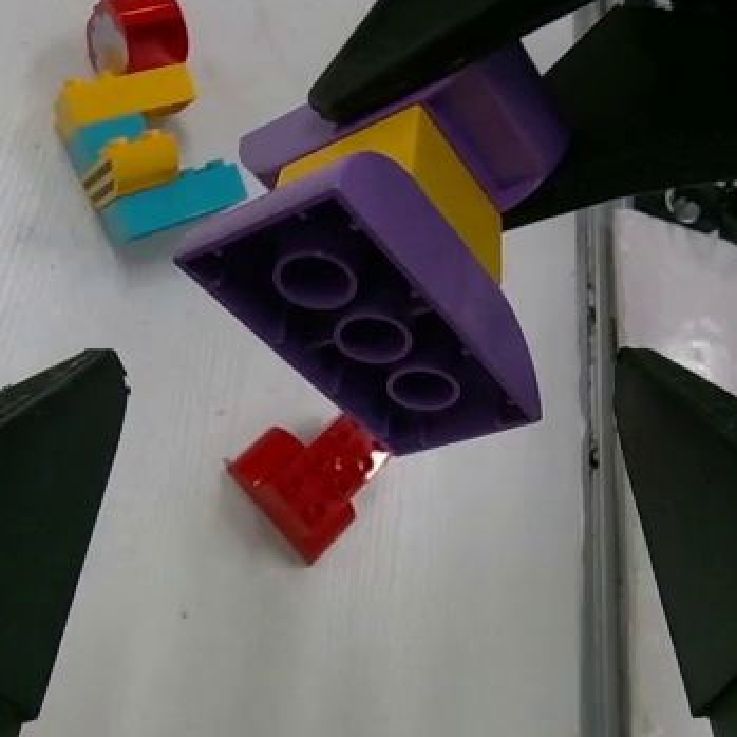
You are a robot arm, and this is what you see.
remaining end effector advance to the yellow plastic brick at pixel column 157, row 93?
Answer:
0.247 metres.
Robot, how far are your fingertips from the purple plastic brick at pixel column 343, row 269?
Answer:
0.030 metres.
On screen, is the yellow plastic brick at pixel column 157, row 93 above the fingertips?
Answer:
Yes.
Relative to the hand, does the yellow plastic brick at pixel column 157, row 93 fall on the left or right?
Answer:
Left.
